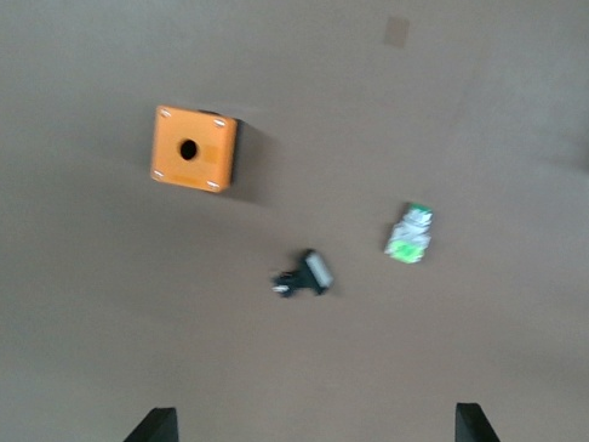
Tell me the distance between the camera and the green-and-white switch. (Unit: centimeters)
52.9
Would the tool's pointing direction hit within 4.8 centimeters of the green-and-white switch? True or false?
False.
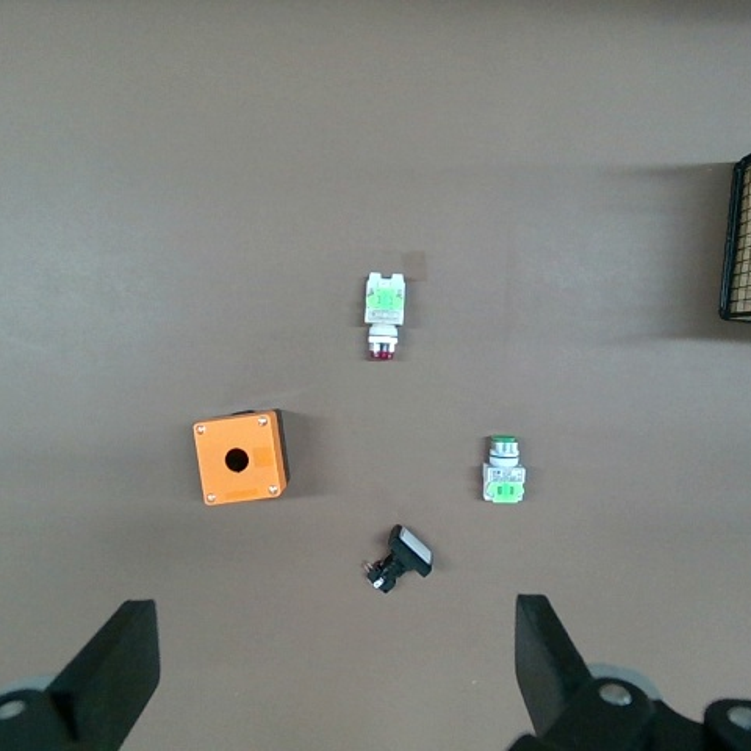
Tell me the distance between the camera and the green switch. (Unit: centimeters)
58.9
Would the tool's pointing direction hit within 4 centimeters of the red button? True or false?
False.
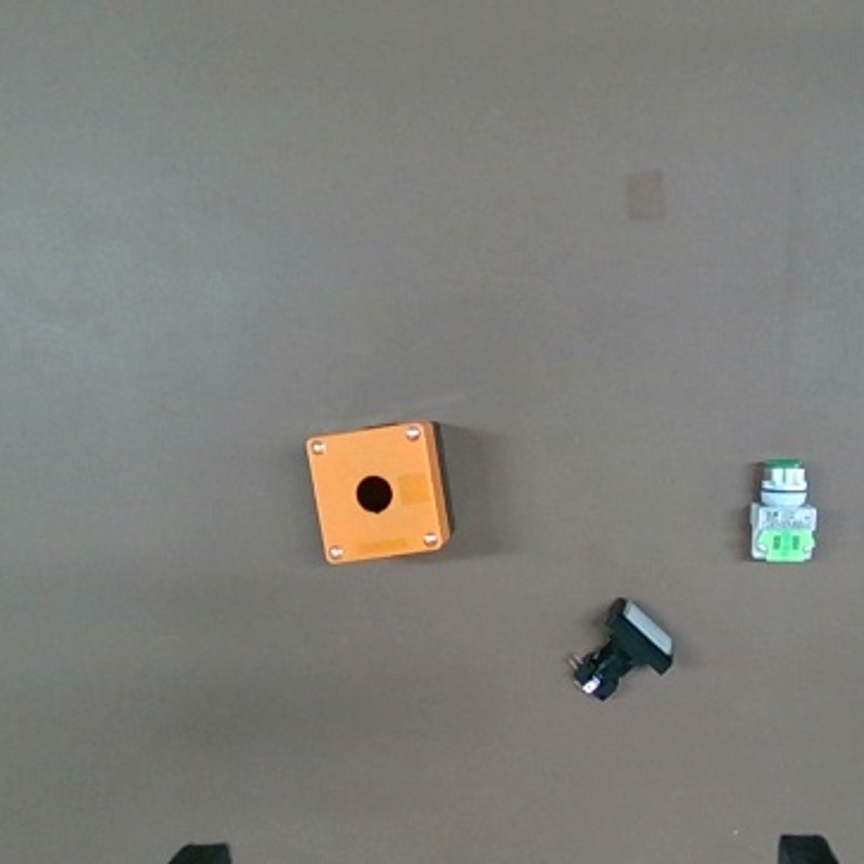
Tell me the distance between the camera and the box at (377, 496). (Unit: centimeters)
55.7
Would the tool's pointing direction hit within 5 centimeters of the box at (377, 496)? True or false?
False.
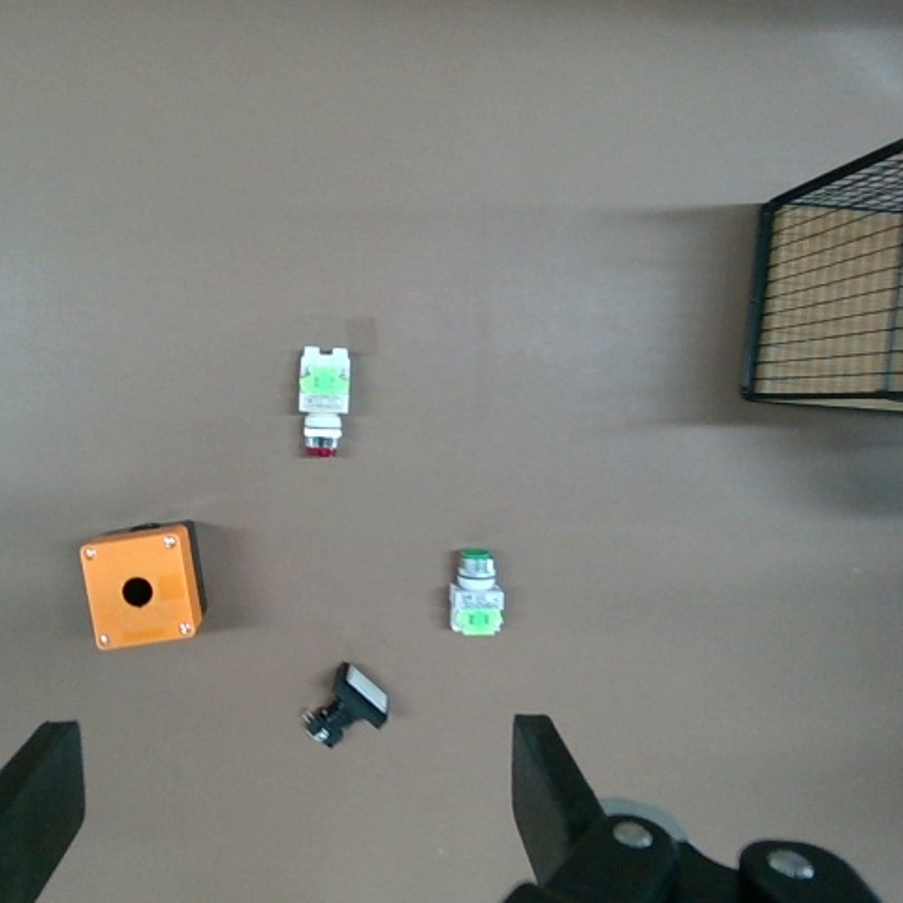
Tell me the distance between the camera and the green-capped switch at (475, 593). (Unit: centimeters)
56.4
Would the tool's pointing direction hit within 5 centimeters of the red button at (326, 396)? True or false?
False.
